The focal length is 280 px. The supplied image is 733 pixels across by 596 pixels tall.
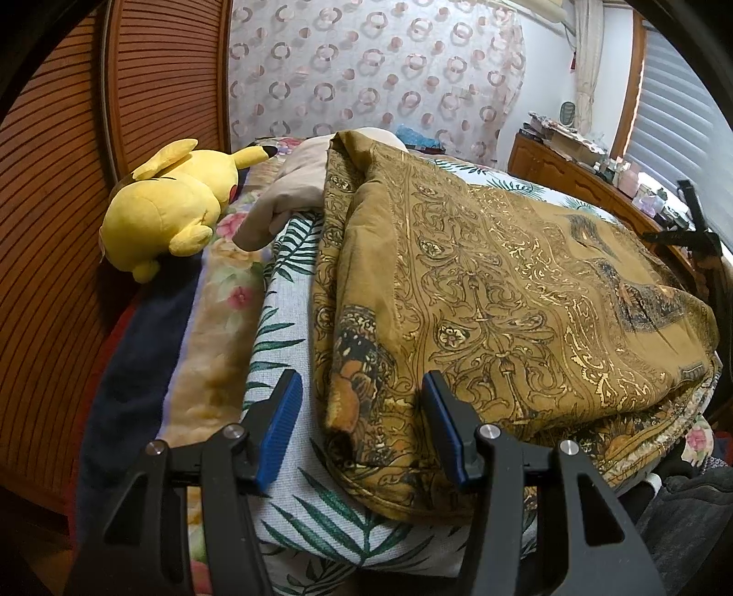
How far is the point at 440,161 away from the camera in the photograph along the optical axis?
0.394 meters

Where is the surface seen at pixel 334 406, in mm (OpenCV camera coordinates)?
(-10, 35, 92)

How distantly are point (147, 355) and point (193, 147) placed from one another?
1.511 feet

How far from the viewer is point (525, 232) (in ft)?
0.779

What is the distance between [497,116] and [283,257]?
7.701 ft

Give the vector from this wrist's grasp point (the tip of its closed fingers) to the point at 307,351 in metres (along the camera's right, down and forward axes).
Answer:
(-0.027, -0.012, 0.002)

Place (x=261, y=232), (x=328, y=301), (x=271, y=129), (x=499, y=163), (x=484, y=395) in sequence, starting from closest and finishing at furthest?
(x=484, y=395) < (x=328, y=301) < (x=261, y=232) < (x=271, y=129) < (x=499, y=163)

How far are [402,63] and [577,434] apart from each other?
2.209 m

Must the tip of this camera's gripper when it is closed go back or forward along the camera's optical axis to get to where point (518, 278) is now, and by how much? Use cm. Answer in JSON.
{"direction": "forward", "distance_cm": 4.2}

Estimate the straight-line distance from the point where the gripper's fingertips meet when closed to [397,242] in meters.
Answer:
0.079

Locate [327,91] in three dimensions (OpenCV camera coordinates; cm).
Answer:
(-25.4, -148.8, 153.9)

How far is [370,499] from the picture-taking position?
0.083 metres

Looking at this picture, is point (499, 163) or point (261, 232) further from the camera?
point (499, 163)

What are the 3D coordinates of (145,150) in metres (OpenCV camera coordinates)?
(-0.554, -0.393, 0.470)

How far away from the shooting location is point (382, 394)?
10.4cm

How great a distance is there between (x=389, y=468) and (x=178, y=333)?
0.432 m

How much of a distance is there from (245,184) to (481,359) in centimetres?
86.5

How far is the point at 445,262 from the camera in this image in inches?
6.62

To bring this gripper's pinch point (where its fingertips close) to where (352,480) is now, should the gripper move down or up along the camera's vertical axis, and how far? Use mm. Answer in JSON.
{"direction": "down", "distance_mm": 27}

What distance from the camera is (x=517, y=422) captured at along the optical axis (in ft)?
0.321

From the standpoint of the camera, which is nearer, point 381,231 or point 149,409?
point 381,231

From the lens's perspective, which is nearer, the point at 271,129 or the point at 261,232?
the point at 261,232

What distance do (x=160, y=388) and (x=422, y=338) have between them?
0.390m

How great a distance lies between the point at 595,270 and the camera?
19.4 cm

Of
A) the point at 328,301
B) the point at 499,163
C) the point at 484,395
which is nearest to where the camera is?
the point at 484,395

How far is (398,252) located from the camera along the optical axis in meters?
0.157

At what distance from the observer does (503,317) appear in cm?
14.2
